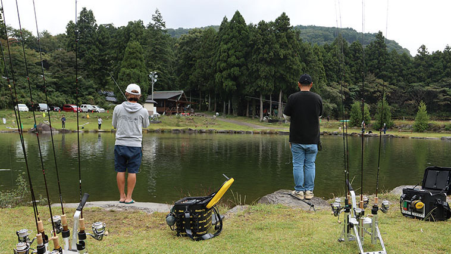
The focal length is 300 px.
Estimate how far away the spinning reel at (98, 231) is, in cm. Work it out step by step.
Edge pixels: (91, 225), (107, 234)
Actual size ≈ 15.3 cm
Apparent size = √((107 - 91)² + (234 - 225)²) = 18 px
Depth = focal length · actual size / apparent size = 300 · 15.3 / 18 = 255.0 cm
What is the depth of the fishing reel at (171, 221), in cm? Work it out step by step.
Edge pixels: (172, 212), (170, 228)
Actual size ≈ 17.6 cm
Apparent size = √((172 - 170)² + (228 - 212)²) = 16 px
Depth = focal length · actual size / apparent size = 300 · 17.6 / 16 = 330.0 cm
